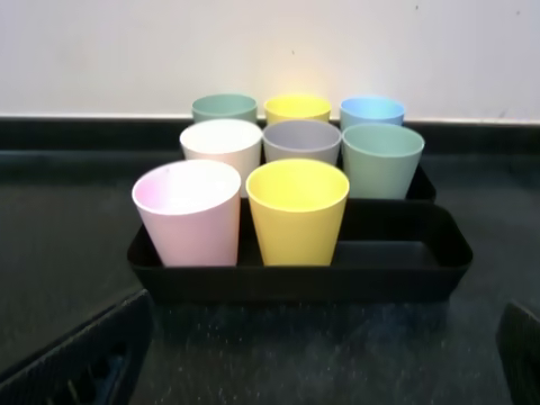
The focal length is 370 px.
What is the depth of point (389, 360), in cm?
24.5
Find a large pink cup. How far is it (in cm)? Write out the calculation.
Location: (185, 195)
Endpoints: (186, 161), (186, 266)
Size in the image = 266 - 161 = 105 px
True size ≈ 8.0 cm
Depth = focal length * true size / size in the image = 370 * 8.0 / 105 = 28.2 cm
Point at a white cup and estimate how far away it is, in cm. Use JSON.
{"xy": [217, 140], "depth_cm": 35.4}
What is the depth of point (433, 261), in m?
0.324
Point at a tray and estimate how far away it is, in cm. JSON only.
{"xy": [402, 254], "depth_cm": 33.2}
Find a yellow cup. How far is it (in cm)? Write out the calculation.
Location: (297, 187)
Endpoints: (297, 159), (297, 264)
Size in the image = 264 - 159 = 105 px
True size ≈ 8.3 cm
Depth = focal length * true size / size in the image = 370 * 8.3 / 105 = 29.2 cm
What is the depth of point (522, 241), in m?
0.358
